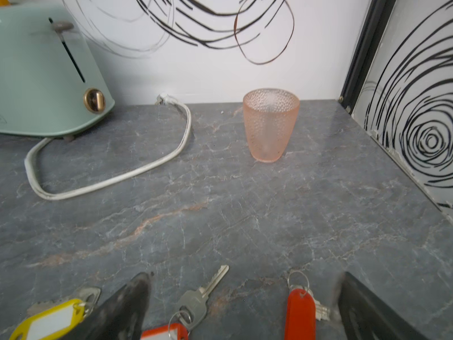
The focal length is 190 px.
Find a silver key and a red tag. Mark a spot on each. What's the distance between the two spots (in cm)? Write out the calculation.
Silver key: at (196, 302), depth ≈ 15.8 cm
Red tag: at (300, 312), depth ≈ 15.1 cm
Offset in the image plane ≈ 8.4 cm
Depth offset = 15.8 - 15.1 = 0.7 cm
Distance = √(offset in the image plane² + depth offset²) = √(8.4² + 0.7²) = 8.4 cm
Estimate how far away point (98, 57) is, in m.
0.40
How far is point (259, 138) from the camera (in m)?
0.26
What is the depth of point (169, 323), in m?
0.15
